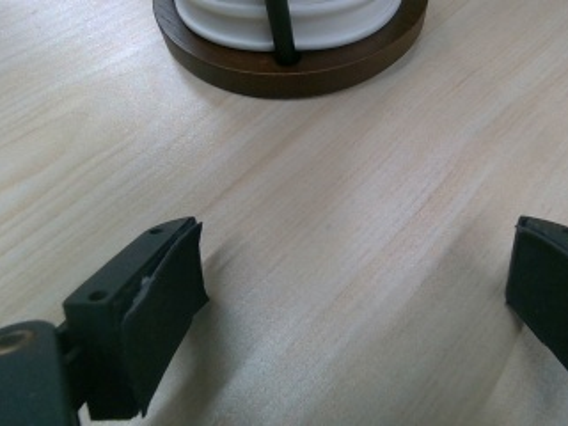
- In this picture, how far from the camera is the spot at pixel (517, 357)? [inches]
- Roughly 3.6 in.
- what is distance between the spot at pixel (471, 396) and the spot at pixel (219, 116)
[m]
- Roughly 0.115 m.
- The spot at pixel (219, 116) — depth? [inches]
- Roughly 5.4 in.
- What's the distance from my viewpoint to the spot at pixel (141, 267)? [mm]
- Roughly 72 mm.
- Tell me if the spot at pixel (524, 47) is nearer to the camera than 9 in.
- Yes.
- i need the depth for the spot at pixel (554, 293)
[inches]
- Roughly 2.7 in.
